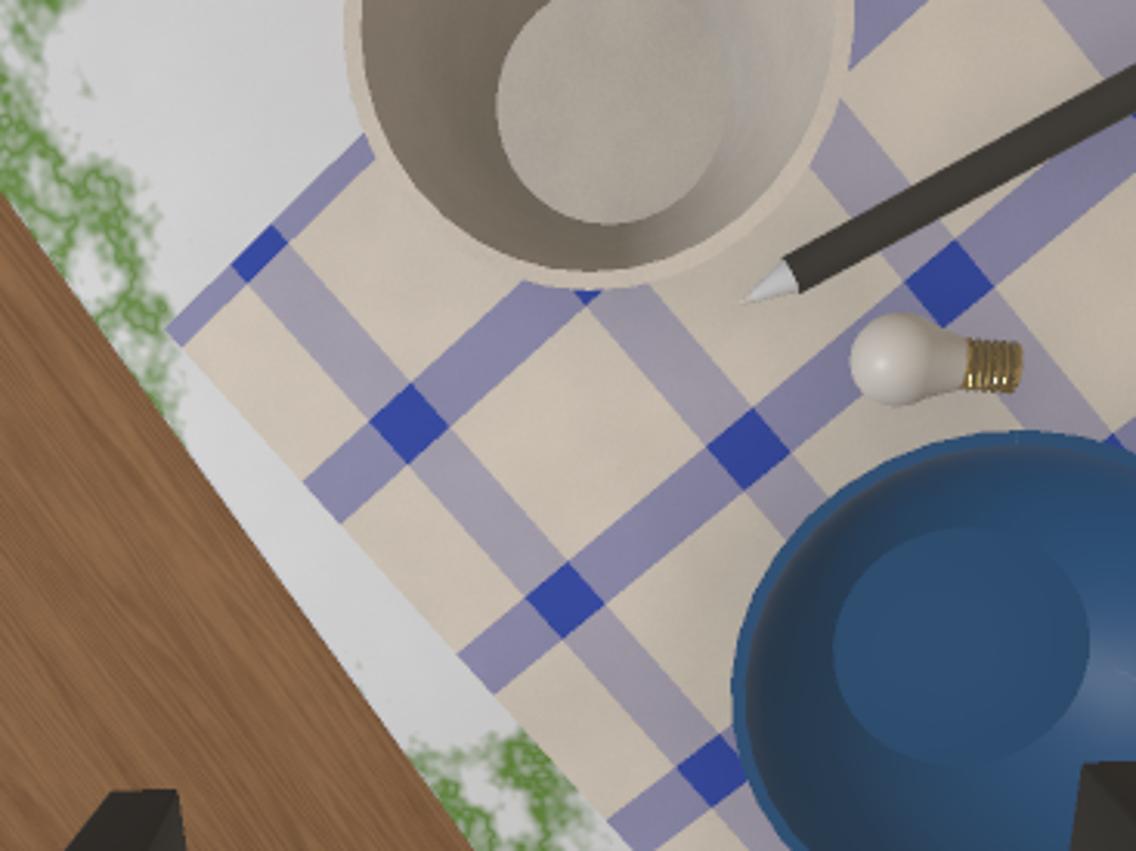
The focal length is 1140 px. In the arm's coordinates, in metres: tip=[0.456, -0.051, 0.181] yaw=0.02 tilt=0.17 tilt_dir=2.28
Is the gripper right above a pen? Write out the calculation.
Pen: at (998, 162)
Spot straight below the gripper: (643, 556)
Offset right in the image: about 0.077 m
Offset up in the image: about 0.087 m
Image right, in the arm's axes = (cos(yaw), sin(yaw)) = (cos(0.02), sin(0.02)) = (1.000, 0.020)
Image up, in the arm's axes = (-sin(yaw), cos(yaw)) = (-0.020, 1.000)
Move = offset right * image right + offset up * image up = 0.077 * (1.000, 0.020) + 0.087 * (-0.020, 1.000) = (0.075, 0.089) m
Target = tip + move = (0.456, -0.051) + (0.075, 0.089) = (0.531, 0.038) m
Length of the move = sqrt(0.075^2 + 0.089^2) = 0.116 m
Lined up (within 0.02 m)? 0.116 >= 0.02, so no
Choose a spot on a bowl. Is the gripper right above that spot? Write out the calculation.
Bowl: at (998, 673)
Spot straight below the gripper: (643, 556)
Offset right in the image: about 0.083 m
Offset up in the image: about -0.029 m
Image right, in the arm's axes = (cos(yaw), sin(yaw)) = (cos(0.02), sin(0.02)) = (1.000, 0.020)
Image up, in the arm's axes = (-sin(yaw), cos(yaw)) = (-0.020, 1.000)
Move = offset right * image right + offset up * image up = 0.083 * (1.000, 0.020) + (-0.029) * (-0.020, 1.000) = (0.084, -0.027) m
Target = tip + move = (0.456, -0.051) + (0.084, -0.027) = (0.540, -0.078) m
Length of the move = sqrt(0.084^2 + (-0.027)^2) = 0.088 m
Lined up (within 0.02 m)? 0.088 >= 0.02, so no
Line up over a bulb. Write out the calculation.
Bulb: at (930, 360)
Spot straight below the gripper: (643, 556)
Offset right in the image: about 0.062 m
Offset up in the image: about 0.047 m
Image right, in the arm's axes = (cos(yaw), sin(yaw)) = (cos(0.02), sin(0.02)) = (1.000, 0.020)
Image up, in the arm's axes = (-sin(yaw), cos(yaw)) = (-0.020, 1.000)
Move = offset right * image right + offset up * image up = 0.062 * (1.000, 0.020) + 0.047 * (-0.020, 1.000) = (0.061, 0.048) m
Target = tip + move = (0.456, -0.051) + (0.061, 0.048) = (0.517, -0.003) m
Length of the move = sqrt(0.061^2 + 0.048^2) = 0.078 m
Lined up to begin with (within 0.02 m)? 0.078 >= 0.02, so no
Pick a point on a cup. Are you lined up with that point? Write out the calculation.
Cup: at (595, 94)
Spot straight below the gripper: (643, 556)
Offset right in the image: about -0.010 m
Offset up in the image: about 0.106 m
Image right, in the arm's axes = (cos(yaw), sin(yaw)) = (cos(0.02), sin(0.02)) = (1.000, 0.020)
Image up, in the arm's axes = (-sin(yaw), cos(yaw)) = (-0.020, 1.000)
Move = offset right * image right + offset up * image up = -0.010 * (1.000, 0.020) + 0.106 * (-0.020, 1.000) = (-0.012, 0.106) m
Target = tip + move = (0.456, -0.051) + (-0.012, 0.106) = (0.444, 0.055) m
Length of the move = sqrt((-0.012)^2 + 0.106^2) = 0.107 m
Lined up (within 0.02 m)? 0.107 >= 0.02, so no
